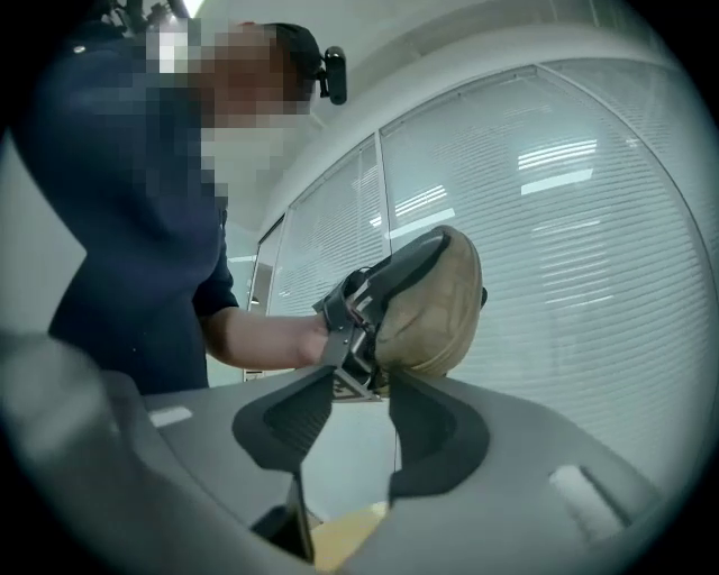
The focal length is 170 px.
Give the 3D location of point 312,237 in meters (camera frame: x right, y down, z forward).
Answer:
(-0.339, -0.341, 1.146)

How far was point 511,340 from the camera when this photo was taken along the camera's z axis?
0.996 feet

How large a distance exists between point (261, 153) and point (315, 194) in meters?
1.65

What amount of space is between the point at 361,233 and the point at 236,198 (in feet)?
7.97

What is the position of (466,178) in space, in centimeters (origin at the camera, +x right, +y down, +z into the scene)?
(35.5, -36.3, 46.0)

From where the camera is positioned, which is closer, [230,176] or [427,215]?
[427,215]

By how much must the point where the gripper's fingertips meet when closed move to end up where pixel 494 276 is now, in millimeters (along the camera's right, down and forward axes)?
(343, -76, 256)

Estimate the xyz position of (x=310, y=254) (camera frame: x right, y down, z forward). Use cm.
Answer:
(-34.0, -21.3, 110.8)

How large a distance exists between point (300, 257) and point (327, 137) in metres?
1.46

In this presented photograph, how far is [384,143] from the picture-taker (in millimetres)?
838

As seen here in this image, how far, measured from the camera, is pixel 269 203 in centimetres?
235.9

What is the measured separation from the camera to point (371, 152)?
0.92m

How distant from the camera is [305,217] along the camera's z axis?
1.38m

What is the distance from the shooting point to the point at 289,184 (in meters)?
1.95

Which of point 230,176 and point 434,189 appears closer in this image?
point 434,189

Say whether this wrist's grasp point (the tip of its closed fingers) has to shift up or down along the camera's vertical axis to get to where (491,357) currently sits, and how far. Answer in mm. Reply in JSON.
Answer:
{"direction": "down", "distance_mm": 117}

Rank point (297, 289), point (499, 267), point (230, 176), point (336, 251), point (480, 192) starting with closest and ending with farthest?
1. point (499, 267)
2. point (480, 192)
3. point (336, 251)
4. point (297, 289)
5. point (230, 176)

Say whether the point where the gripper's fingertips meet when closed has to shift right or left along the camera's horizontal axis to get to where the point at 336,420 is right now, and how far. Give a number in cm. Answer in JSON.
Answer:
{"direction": "left", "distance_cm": 9.8}

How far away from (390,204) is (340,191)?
528 mm

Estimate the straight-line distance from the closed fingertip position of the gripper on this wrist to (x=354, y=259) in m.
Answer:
0.68

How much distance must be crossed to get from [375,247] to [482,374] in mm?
563

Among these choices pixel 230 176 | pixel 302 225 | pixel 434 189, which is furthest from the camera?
pixel 230 176

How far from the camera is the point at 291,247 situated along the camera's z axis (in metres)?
1.40

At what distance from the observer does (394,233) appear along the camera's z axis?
63.0 cm

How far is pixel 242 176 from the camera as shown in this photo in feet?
6.80

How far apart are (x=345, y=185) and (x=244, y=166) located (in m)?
2.25

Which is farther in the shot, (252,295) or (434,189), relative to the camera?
(252,295)
